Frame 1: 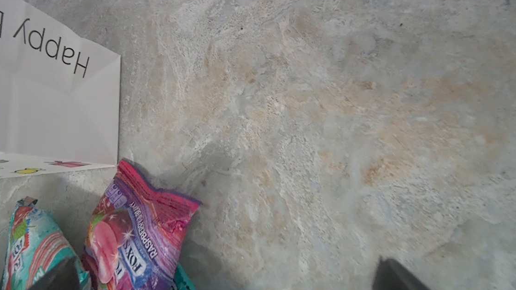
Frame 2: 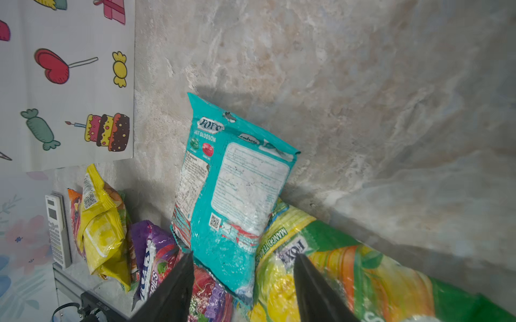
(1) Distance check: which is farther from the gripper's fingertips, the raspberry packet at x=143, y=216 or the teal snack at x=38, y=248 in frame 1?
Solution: teal snack
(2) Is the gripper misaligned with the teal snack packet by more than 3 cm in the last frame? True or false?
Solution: False
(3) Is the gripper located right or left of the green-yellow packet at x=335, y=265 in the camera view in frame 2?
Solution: left
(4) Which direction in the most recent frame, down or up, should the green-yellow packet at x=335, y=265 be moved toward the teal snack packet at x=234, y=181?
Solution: up
